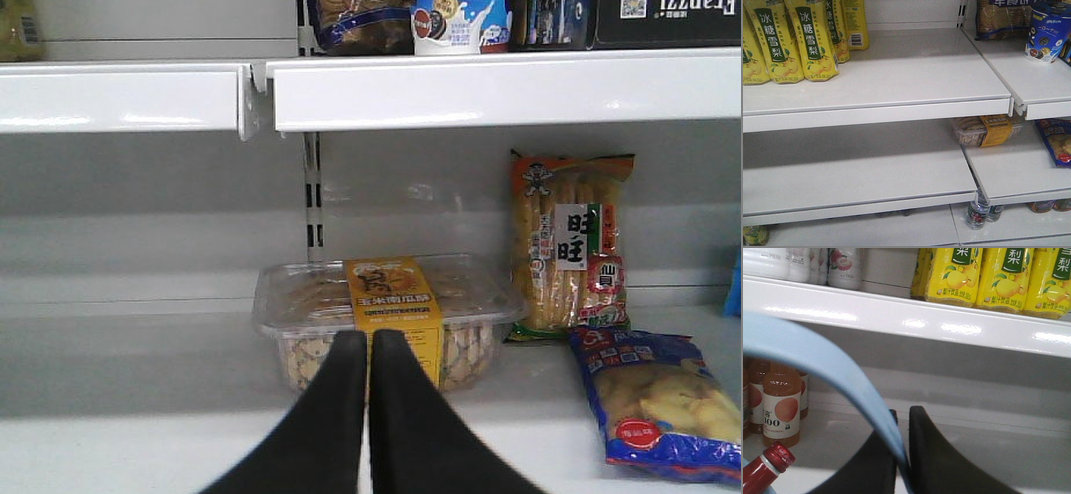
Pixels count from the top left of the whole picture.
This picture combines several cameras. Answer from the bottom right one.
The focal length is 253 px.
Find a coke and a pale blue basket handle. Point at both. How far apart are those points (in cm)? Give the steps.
Coke: pixel (765, 468), depth ~ 26.3 cm
Pale blue basket handle: pixel (829, 376), depth ~ 7.4 cm
Gap across the image ~ 15.7 cm
Depth gap = 26.3 - 7.4 = 18.9 cm
Distance = sqrt(gap across the image**2 + depth gap**2) = sqrt(15.7**2 + 18.9**2) = 24.6 cm
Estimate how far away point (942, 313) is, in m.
0.236
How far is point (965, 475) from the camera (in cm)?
6.6
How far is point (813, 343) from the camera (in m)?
0.076
